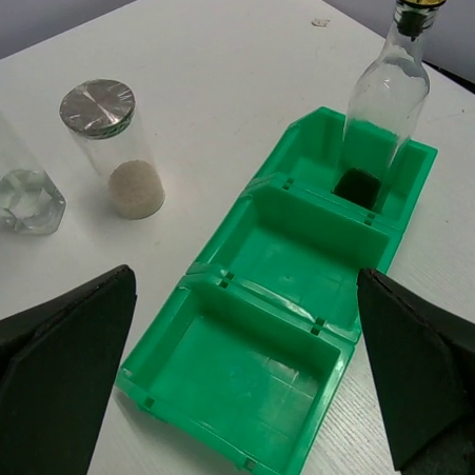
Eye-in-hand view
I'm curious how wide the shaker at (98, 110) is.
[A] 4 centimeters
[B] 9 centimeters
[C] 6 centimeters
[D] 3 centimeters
C
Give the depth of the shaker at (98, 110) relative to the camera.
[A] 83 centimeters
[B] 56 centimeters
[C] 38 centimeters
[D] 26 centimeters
C
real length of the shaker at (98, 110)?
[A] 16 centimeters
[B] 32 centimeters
A
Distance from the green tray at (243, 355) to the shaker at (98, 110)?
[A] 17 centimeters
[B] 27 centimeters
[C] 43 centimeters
B
